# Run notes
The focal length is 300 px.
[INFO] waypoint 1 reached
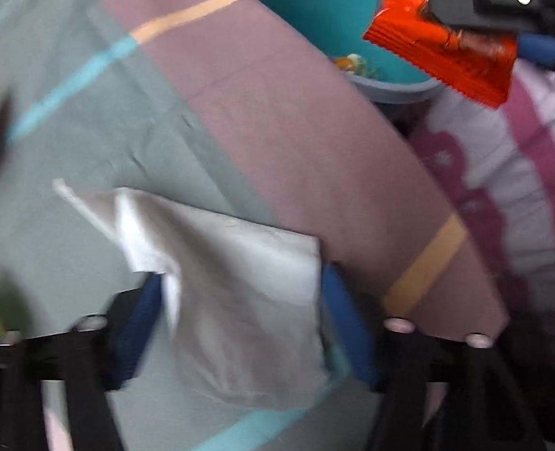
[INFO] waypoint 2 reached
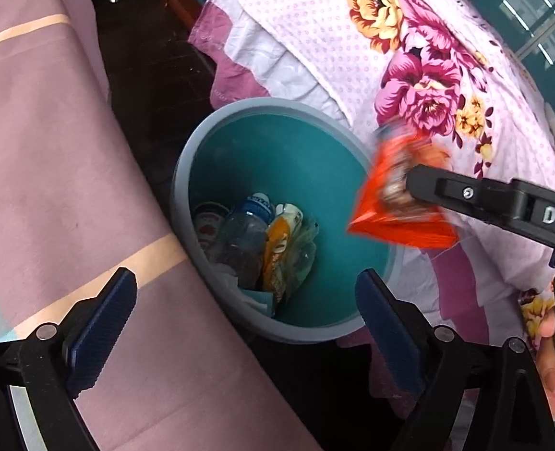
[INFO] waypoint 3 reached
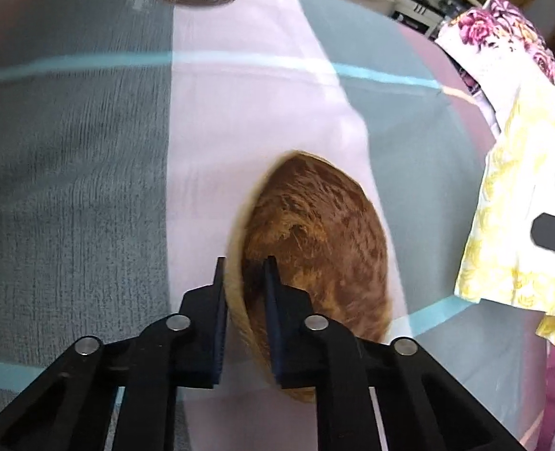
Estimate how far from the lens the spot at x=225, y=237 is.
Approx. 14.6 cm.
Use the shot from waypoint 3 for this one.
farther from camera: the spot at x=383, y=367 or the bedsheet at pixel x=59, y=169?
The bedsheet at pixel x=59, y=169.
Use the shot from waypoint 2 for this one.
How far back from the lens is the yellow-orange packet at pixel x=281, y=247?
Approx. 34.5 cm.
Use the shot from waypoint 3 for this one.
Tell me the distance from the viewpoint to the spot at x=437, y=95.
Approx. 26.6 cm.
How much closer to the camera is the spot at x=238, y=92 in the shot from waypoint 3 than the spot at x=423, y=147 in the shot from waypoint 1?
24.2 cm.
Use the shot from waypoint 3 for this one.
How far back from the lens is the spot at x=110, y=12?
Approx. 17.6 cm.
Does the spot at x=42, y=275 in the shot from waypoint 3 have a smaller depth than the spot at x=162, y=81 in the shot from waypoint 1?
Yes.
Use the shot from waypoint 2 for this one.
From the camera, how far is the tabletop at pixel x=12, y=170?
Approx. 10.6 cm.
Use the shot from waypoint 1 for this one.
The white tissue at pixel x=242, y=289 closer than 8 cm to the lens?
No.
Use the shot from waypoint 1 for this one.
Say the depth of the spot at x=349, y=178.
Approx. 14.0 cm.
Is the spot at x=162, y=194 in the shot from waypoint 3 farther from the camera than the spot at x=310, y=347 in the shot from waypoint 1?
Yes.
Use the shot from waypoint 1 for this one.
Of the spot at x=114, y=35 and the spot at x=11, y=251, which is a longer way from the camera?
The spot at x=114, y=35.
